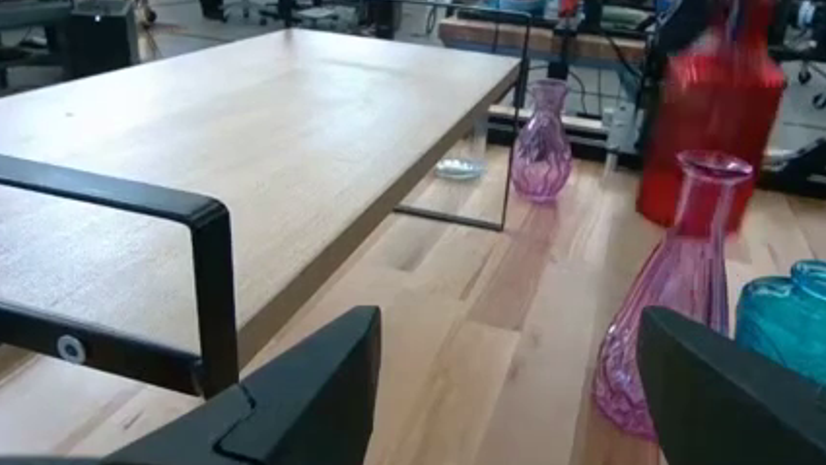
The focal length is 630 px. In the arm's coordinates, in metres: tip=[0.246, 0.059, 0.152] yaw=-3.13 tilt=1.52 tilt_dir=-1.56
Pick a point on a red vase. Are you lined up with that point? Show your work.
Red vase: at (714, 92)
Going straight down, the gripper lands: below the image
Offset right in the image ≈ 0.116 m
Offset up in the image ≈ 0.223 m
Image right, in the arm's axes = (cos(yaw), sin(yaw)) = (cos(-3.13), sin(-3.13)) = (-1.000, -0.012)
Image up, in the arm's axes = (-sin(yaw), cos(yaw)) = (0.012, -1.000)
Move = offset right × image right + offset up × image up = 0.116 × (-1.000, -0.012) + 0.223 × (0.012, -1.000) = (-0.113, -0.224) m
Target = tip + move = (0.246, 0.059) + (-0.113, -0.224) = (0.133, -0.165) m
Distance to move = √((-0.113)² + (-0.224)²) = 0.251 m
Lined up (within 0.02 m)? 0.251 ≥ 0.02, so no
